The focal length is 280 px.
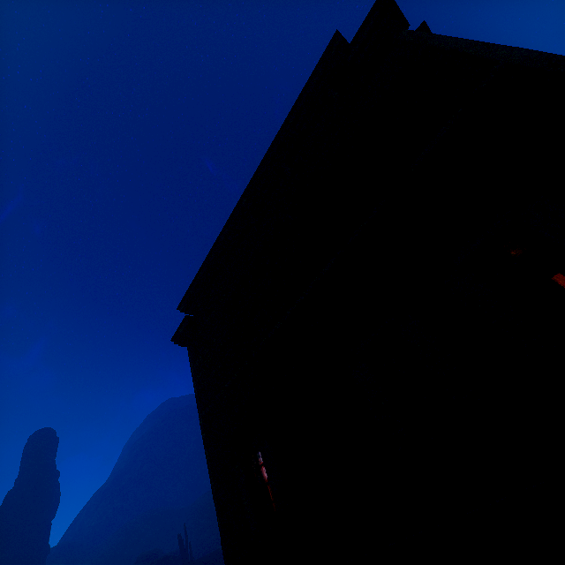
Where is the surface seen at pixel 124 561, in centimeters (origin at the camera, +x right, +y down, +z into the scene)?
(-3204, 5632, 5712)

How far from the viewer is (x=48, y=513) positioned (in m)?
54.8

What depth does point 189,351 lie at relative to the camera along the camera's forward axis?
9.66m

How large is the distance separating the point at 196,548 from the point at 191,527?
21.4ft

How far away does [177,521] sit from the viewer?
212 feet

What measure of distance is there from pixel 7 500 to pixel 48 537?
1040cm

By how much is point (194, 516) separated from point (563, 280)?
7805 centimetres

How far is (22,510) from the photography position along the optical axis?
173 ft

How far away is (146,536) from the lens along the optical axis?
61.2 metres

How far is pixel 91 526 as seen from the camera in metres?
75.7

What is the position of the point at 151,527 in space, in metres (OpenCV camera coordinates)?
(-29.35, 54.85, 63.25)

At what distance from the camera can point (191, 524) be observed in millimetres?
59188

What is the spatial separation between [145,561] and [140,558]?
944mm

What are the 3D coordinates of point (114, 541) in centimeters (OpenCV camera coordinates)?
(-3717, 5727, 6244)

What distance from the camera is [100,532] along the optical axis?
7350 centimetres

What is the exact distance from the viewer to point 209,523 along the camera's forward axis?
55531mm

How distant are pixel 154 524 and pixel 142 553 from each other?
1613 centimetres
